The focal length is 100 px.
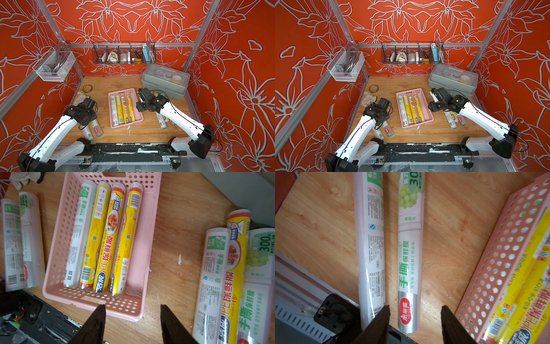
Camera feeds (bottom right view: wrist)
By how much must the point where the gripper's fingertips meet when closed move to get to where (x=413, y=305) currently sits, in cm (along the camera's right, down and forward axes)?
(0.1, 3.8, 8.7)

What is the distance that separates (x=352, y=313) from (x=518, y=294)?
374 mm

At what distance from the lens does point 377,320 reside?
0.07 metres

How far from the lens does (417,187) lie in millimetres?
159

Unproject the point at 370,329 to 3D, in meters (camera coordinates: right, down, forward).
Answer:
(-0.029, 0.047, 0.065)

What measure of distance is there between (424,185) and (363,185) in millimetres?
98

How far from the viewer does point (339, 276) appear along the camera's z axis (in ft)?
0.70

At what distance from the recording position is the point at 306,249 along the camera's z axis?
204 millimetres

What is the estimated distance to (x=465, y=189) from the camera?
20.8 cm

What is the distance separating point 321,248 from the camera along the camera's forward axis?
0.20 m

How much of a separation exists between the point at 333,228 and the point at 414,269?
0.618 feet

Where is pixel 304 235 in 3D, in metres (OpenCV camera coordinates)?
(-0.229, -0.040, 0.200)

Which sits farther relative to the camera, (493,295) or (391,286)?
(391,286)

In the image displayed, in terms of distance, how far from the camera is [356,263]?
0.699 ft

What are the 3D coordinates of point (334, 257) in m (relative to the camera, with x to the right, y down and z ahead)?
(-0.172, 0.004, 0.209)

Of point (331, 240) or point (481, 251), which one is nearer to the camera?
point (331, 240)

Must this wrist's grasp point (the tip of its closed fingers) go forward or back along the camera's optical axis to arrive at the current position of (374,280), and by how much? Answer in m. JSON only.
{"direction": "forward", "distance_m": 0.078}

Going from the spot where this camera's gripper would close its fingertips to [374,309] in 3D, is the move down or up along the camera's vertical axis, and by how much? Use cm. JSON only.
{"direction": "down", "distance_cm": 4.4}

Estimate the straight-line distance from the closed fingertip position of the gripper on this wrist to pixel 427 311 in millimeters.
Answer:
167

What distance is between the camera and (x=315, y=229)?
200mm

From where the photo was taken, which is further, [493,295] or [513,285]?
[513,285]

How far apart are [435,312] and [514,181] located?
334mm

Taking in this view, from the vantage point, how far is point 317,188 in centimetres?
19.2

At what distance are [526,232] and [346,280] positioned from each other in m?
0.34

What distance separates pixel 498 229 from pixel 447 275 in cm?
14.2
